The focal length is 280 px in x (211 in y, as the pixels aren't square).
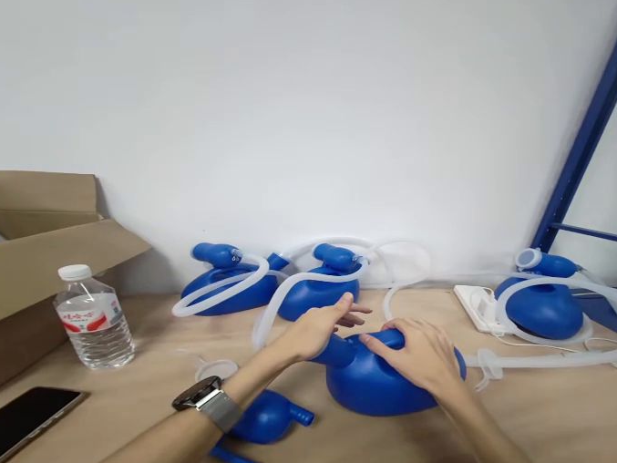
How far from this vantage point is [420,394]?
316 millimetres

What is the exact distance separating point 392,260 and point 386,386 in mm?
470

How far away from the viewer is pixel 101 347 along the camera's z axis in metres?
0.436

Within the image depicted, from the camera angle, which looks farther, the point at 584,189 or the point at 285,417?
the point at 584,189

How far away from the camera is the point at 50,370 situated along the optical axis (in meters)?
0.475

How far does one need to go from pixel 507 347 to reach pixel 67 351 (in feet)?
2.675

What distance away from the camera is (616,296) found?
1.339 feet

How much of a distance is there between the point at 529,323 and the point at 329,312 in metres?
0.465

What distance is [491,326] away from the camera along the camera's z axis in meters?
0.513

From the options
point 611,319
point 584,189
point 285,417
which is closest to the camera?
point 285,417

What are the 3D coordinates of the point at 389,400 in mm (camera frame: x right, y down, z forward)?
(105, 293, 327)

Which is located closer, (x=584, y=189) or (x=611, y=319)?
(x=611, y=319)

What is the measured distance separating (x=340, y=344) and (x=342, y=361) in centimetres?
3.0

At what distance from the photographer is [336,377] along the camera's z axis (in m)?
0.359

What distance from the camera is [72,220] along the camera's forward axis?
25.80 inches

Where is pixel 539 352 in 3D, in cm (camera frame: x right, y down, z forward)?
(43.4, 30.2, 45.5)

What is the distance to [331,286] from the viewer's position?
60.4 cm

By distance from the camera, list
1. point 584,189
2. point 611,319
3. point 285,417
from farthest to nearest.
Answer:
1. point 584,189
2. point 611,319
3. point 285,417

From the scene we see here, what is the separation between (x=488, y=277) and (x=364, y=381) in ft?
2.132

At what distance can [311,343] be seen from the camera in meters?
0.301

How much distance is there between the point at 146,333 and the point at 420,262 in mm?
675

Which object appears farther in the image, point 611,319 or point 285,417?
point 611,319

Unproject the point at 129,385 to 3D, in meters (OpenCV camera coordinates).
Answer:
(-0.266, 0.307, 0.419)
